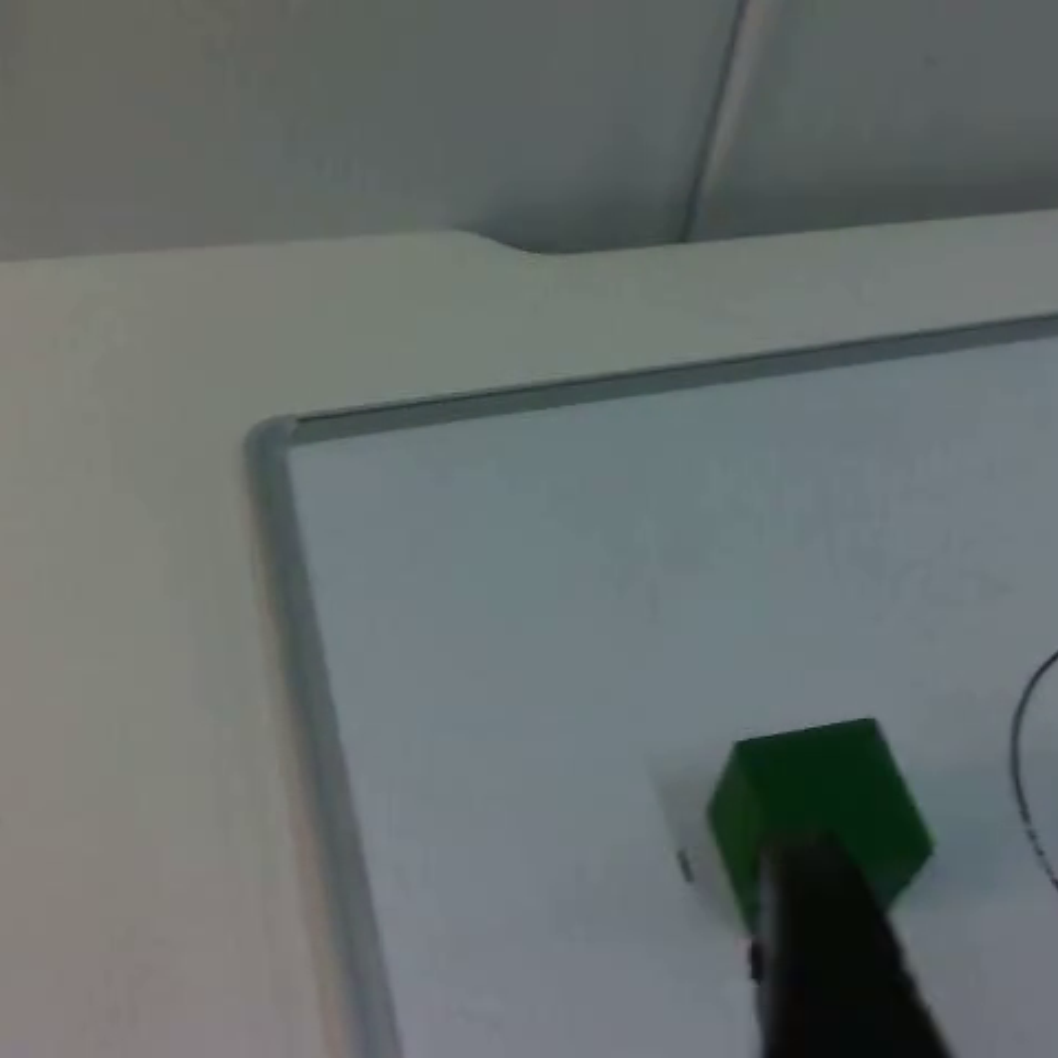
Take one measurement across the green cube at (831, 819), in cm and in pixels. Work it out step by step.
Actual size ≈ 7.0 cm
Opposite edges: (714, 841), (915, 805)
Size in pixels = √((915 - 714)² + (841 - 805)²) = 204 px
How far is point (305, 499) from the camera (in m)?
0.556
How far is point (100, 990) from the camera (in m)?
0.421
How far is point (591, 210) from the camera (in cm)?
72.1
